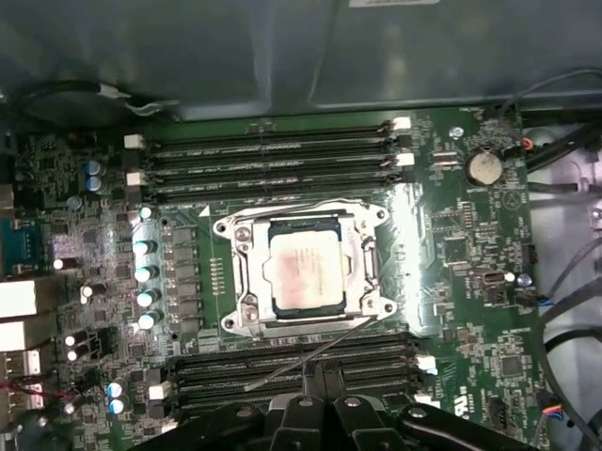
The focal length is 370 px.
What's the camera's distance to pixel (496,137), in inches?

9.1 inches.

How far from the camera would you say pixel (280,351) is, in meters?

0.218 meters.

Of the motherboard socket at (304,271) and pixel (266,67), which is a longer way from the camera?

The motherboard socket at (304,271).

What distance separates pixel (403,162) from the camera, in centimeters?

21.0 centimeters.

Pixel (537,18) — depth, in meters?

0.141 meters.

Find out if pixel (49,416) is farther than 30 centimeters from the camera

No.

